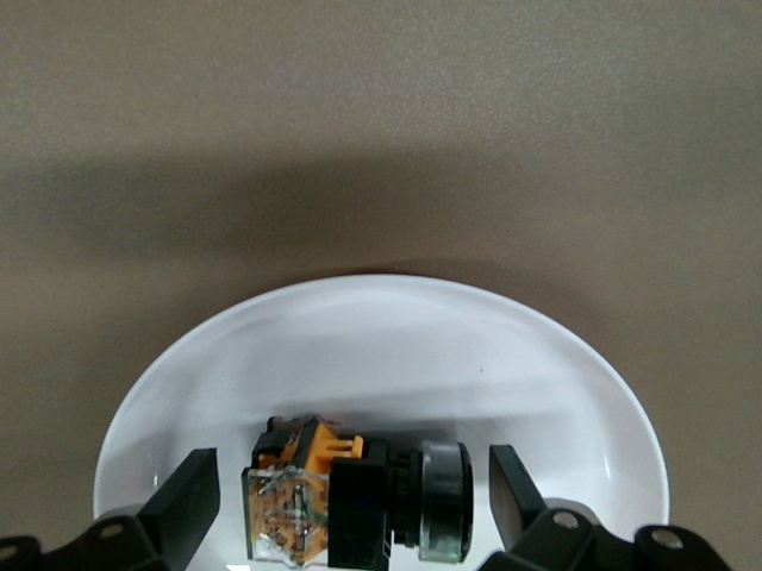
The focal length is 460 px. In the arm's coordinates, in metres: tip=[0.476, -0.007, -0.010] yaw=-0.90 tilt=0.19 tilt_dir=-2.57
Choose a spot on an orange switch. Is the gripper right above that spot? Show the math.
Orange switch: at (345, 506)
Going straight down, the gripper lands at: (353, 454)
Error right in the image ≈ 0.001 m
Error up in the image ≈ 0.008 m (measured in the arm's xy plane; from this camera angle, the point appears below the landing spot)
Image right, in the arm's axes = (cos(yaw), sin(yaw)) = (cos(-0.90), sin(-0.90)) = (0.622, -0.783)
Image up, in the arm's axes = (-sin(yaw), cos(yaw)) = (0.783, 0.622)
Move = error right × image right + error up × image up = 0.001 × (0.622, -0.783) + 0.008 × (0.783, 0.622) = (0.007, 0.004) m
Target = tip + move = (0.476, -0.007) + (0.007, 0.004) = (0.483, -0.003) m
Length of the move = √(0.007² + 0.004²) = 0.008 m
Lined up (within 0.02 m)? 0.008 < 0.02, so yes
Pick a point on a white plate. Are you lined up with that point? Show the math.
White plate: at (381, 345)
Going straight down, the gripper lands at: (353, 454)
Error right in the image ≈ 0.011 m
Error up in the image ≈ 0.045 m
Image right, in the arm's axes = (cos(yaw), sin(yaw)) = (cos(-0.90), sin(-0.90)) = (0.622, -0.783)
Image up, in the arm's axes = (-sin(yaw), cos(yaw)) = (0.783, 0.622)
Move = error right × image right + error up × image up = 0.011 × (0.622, -0.783) + 0.045 × (0.783, 0.622) = (0.042, 0.019) m
Target = tip + move = (0.476, -0.007) + (0.042, 0.019) = (0.518, 0.012) m
Length of the move = √(0.042² + 0.019²) = 0.046 m
Lined up (within 0.02 m)? 0.046 ≥ 0.02, so no
